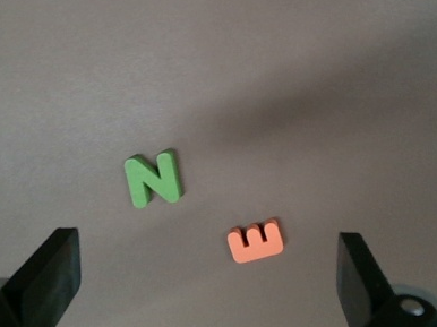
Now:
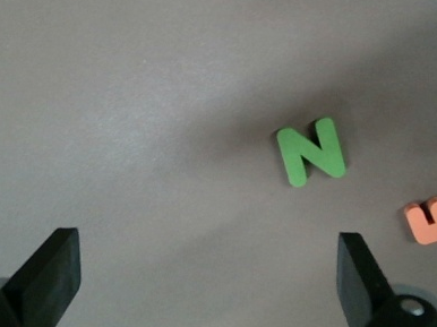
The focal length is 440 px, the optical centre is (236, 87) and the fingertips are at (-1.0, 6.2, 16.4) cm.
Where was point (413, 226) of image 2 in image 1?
[232, 247]
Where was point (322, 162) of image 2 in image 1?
[160, 189]
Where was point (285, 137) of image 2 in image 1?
[131, 166]
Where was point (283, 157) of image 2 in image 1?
[128, 182]
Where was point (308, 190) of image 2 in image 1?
[147, 211]
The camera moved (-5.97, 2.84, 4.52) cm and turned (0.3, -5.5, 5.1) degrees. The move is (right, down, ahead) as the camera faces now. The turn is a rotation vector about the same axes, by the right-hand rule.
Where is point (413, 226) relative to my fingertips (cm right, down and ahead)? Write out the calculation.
In image 1: (232, 247)
Lens distortion: small
Without the rotation = (232, 247) rotated by (-0.3, 5.5, -5.1) degrees = (289, 248)
Shift in x = 289 - 413 = -124 px
Pixels from centre = 289 - 236 = 53 px
Depth = (focal length · move right - pixels from centre · move ahead) / shift = (440 · (-5.97) - 53 · 4.52) / (-124) = (-2626.8 - 239.56) / (-124) = -2866.36 / (-124) = 23.1 cm
Right of the camera = (x - centre x) · depth / focal length = (413 - 236) · 23.1 / 440 = 9.3 cm
Down from the camera = (y - centre y) · depth / focal length = (226 - 87) · 23.1 / 440 = 7.3 cm
From the fingertips = (right, down, depth) - fingertips = (9.3, 7.3, 23.1) - (-1.0, 6.2, 16.4) = (10.3, 1.1, 6.7) cm
Between the fingers? no
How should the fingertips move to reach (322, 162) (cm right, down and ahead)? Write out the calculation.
In image 1: (160, 189)
Lens distortion: small
Without the rotation = (160, 189) rotated by (-0.3, 5.5, -5.1) degrees = (212, 195)
Shift in x = 212 - 322 = -110 px
Pixels from centre = 212 - 236 = -24 px
Depth = (focal length · move right - pixels from centre · move ahead) / shift = (440 · (-5.97) - (-24) · 4.52) / (-110) = (-2626.8 - (-108.48)) / (-110) = -2518.32 / (-110) = 22.9 cm
Right of the camera = (x - centre x) · depth / focal length = (322 - 236) · 22.9 / 440 = 4.5 cm
Down from the camera = (y - centre y) · depth / focal length = (162 - 87) · 22.9 / 440 = 3.9 cm
From the fingertips = (right, down, depth) - fingertips = (4.5, 3.9, 22.9) - (-1.0, 6.2, 16.4) = (5.5, -2.3, 6.5) cm
Between the fingers? no
